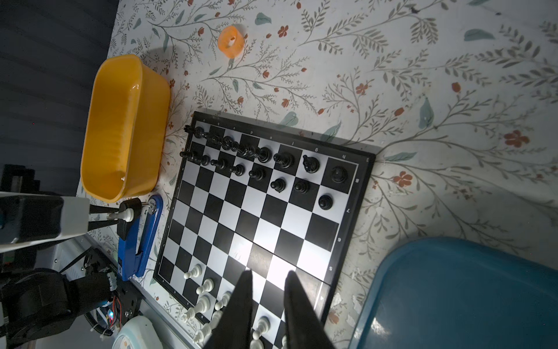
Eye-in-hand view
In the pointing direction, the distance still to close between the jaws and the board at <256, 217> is 14.6 centimetres.
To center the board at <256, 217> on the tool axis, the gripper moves 1.4 centimetres to the left and 8.3 centimetres down.
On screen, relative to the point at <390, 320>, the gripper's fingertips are higher.
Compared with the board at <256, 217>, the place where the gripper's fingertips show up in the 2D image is lower.
